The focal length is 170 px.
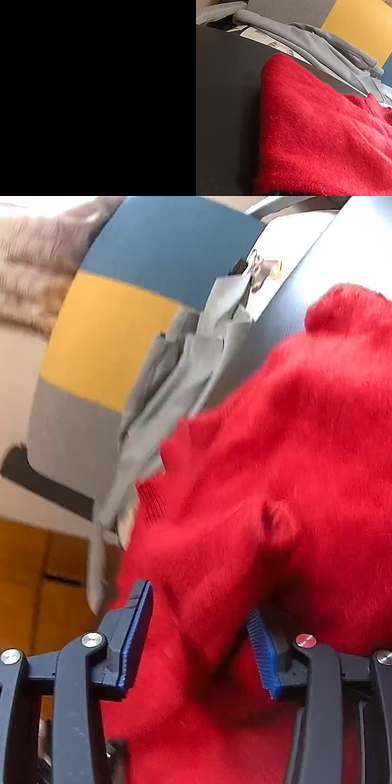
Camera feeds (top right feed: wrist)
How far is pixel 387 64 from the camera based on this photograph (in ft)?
2.776

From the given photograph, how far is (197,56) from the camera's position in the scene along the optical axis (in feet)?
0.744

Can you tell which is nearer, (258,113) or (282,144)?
(282,144)

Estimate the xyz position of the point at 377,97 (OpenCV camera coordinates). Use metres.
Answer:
(0.344, -0.019, 0.665)

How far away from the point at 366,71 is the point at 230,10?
67.1cm

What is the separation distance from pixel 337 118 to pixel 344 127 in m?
0.015

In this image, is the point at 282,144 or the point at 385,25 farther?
the point at 385,25

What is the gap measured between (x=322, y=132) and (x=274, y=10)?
0.802 metres

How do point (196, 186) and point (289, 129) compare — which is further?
point (289, 129)

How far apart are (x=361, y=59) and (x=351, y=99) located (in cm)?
54.5

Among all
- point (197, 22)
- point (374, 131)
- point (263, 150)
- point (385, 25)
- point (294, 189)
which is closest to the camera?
point (294, 189)

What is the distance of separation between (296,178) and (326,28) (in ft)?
2.701

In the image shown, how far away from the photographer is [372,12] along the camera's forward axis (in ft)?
2.500

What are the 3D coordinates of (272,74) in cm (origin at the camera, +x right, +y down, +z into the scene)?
(-2.4, -2.7, 19.4)

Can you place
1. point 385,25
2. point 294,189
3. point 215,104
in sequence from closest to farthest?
point 294,189 < point 215,104 < point 385,25

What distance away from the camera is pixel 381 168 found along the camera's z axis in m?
0.140

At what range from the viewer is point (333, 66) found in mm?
646

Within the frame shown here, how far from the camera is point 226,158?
0.415 feet

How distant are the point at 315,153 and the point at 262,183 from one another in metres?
0.047

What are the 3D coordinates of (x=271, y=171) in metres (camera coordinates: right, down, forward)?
(-0.014, 0.046, 0.103)

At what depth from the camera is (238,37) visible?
34.2 centimetres

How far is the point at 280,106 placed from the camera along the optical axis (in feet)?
0.495

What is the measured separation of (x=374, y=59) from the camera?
0.725m
